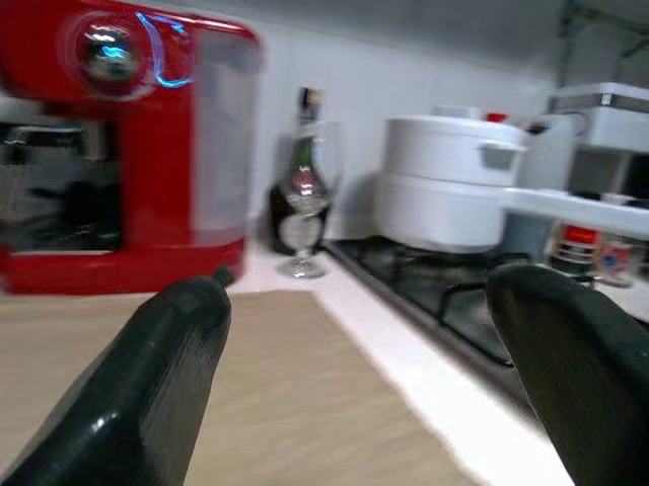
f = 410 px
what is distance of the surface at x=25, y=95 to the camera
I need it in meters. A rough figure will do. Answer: Roughly 0.34 m from the viewpoint.
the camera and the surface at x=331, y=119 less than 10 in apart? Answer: nope
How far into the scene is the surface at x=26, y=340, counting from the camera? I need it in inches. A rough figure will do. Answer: The surface at x=26, y=340 sits about 11 in away.
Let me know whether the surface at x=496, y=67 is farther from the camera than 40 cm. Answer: yep
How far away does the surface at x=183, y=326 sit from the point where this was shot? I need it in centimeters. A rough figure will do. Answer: It's 7 cm away.
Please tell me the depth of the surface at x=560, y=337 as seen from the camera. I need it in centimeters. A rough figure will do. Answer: 7 cm, roughly.
